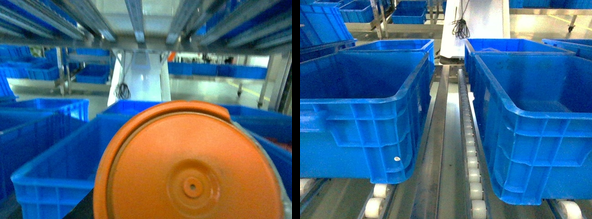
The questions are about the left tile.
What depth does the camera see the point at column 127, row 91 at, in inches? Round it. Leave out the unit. 55
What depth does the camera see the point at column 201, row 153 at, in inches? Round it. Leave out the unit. 3
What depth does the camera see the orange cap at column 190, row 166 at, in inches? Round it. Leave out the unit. 3
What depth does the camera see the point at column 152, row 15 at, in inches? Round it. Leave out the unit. 28
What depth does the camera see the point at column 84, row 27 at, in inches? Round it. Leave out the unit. 32
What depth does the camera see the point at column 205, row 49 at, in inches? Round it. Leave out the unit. 38
